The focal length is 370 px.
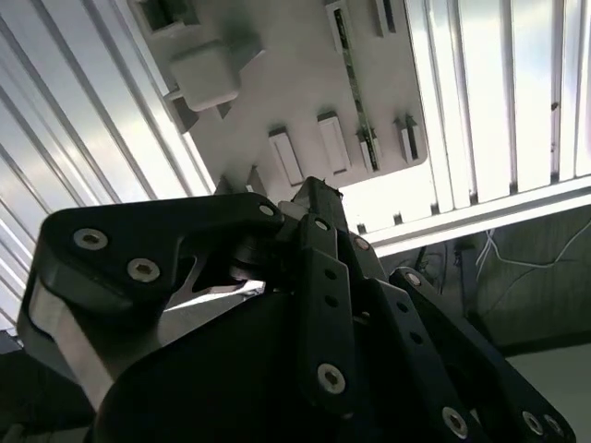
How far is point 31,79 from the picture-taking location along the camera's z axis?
1.062 ft

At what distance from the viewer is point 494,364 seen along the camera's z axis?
9.3 cm

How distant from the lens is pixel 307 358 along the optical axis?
0.222ft

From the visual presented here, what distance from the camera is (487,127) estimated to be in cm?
33.8

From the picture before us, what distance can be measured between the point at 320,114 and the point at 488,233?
4.115 feet

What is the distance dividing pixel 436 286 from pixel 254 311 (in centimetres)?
154.0

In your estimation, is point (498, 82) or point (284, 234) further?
point (498, 82)

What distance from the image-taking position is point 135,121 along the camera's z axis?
0.34 meters

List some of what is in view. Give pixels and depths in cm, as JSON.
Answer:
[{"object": "tray", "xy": [277, 83], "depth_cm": 31.4}]

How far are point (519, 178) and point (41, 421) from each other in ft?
7.86

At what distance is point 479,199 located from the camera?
0.38 m

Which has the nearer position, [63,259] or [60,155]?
[63,259]

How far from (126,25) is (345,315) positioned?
321mm

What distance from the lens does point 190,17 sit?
0.923ft

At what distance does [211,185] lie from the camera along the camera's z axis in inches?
14.83

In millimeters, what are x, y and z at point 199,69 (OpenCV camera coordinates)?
(-47, -74, 181)

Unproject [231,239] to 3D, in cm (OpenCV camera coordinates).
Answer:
(-1.8, 0.6, 10.7)

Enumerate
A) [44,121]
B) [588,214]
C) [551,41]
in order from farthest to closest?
[588,214]
[44,121]
[551,41]
